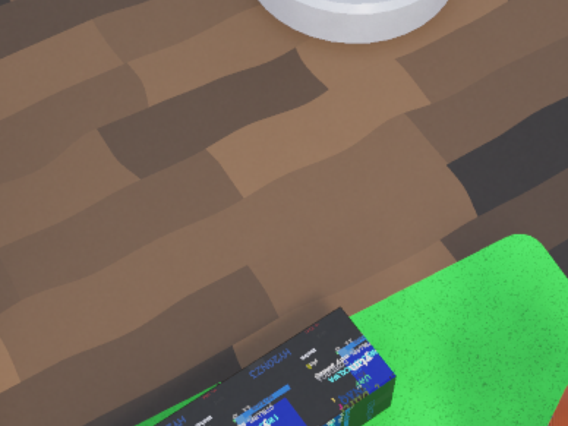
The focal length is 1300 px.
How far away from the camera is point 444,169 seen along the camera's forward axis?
728 millimetres

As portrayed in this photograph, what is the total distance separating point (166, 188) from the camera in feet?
2.36

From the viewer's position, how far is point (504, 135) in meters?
0.74

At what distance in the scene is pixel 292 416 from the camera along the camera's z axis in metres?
0.61

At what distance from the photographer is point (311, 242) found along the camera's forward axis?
0.70 m

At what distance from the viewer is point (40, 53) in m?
0.77

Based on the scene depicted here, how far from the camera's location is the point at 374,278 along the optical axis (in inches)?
27.24
